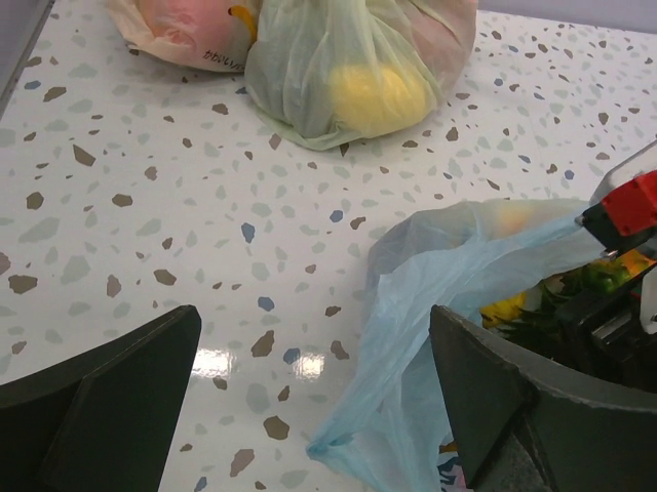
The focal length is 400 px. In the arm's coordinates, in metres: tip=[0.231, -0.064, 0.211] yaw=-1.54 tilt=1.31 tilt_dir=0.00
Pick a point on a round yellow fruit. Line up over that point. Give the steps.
Round yellow fruit: pixel (380, 99)
Where the gripper would land: (291, 388)
Offset right in the image ≈ 0.068 m
Offset up in the image ≈ 0.245 m
Image right, in the arm's axes = (cos(yaw), sin(yaw)) = (cos(-1.54), sin(-1.54)) = (0.031, -1.000)
Image up, in the arm's axes = (-sin(yaw), cos(yaw)) = (1.000, 0.031)
Move = offset right × image right + offset up × image up = 0.068 × (0.031, -1.000) + 0.245 × (1.000, 0.031) = (0.247, -0.060) m
New position = tip + move = (0.231, -0.064) + (0.247, -0.060) = (0.478, -0.124) m
Length of the move = √(0.247² + (-0.060)²) = 0.254 m
Lined up before the move (within 0.02 m)? 0.254 ≥ 0.02, so no
